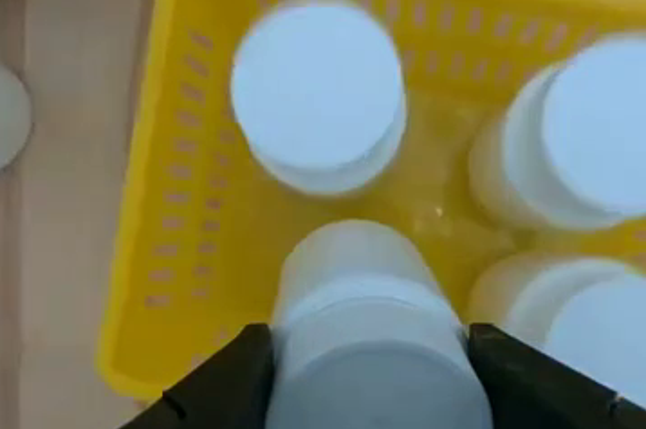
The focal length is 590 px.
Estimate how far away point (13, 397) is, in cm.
20.4
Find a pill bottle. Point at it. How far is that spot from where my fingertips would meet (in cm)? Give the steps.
Where the fingertips would meet: pixel (366, 347), depth ~ 10.9 cm
Pill bottle: pixel (370, 393), depth ~ 8.3 cm
Forward = object depth - fingertip depth = 8.3 - 10.9 = -2.6 cm
Right of the fingertips ~ -0.2 cm
Down from the fingertips ~ 0.2 cm
Distance = sqrt(forward**2 + right**2 + down**2) = sqrt((-2.6)**2 + (-0.2)**2 + 0.2**2) = 2.6 cm
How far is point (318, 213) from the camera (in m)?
0.189
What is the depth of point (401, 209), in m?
0.188
